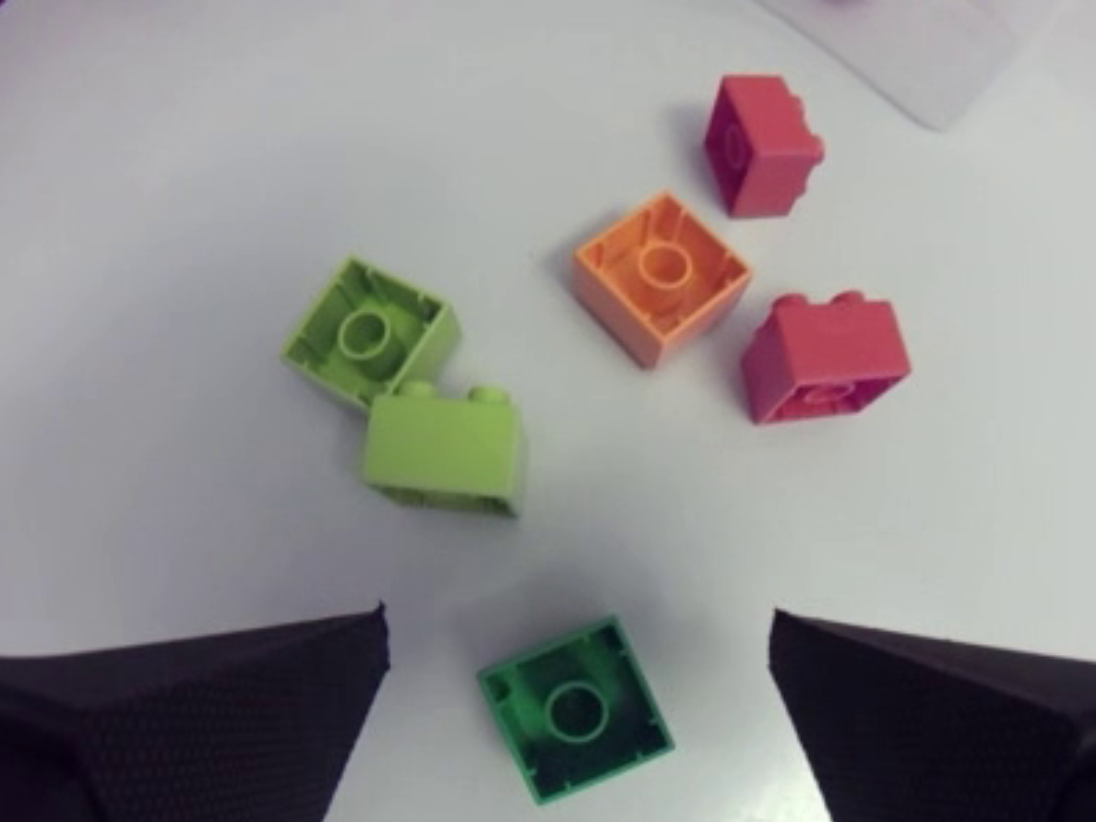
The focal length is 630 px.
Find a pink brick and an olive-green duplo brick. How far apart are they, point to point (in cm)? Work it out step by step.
Pink brick: pixel (762, 150), depth ≈ 14.5 cm
Olive-green duplo brick: pixel (441, 441), depth ≈ 12.6 cm
Offset across the image ≈ 10.7 cm
Depth offset = 14.5 - 12.6 = 1.9 cm
Straight-line distance = √(offset across the image² + depth offset²) = √(10.7² + 1.9²) = 10.9 cm
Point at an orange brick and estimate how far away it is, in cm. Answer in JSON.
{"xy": [662, 278], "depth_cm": 15.5}
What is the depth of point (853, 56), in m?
0.193
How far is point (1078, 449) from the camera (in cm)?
16.2
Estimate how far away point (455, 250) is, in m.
0.169
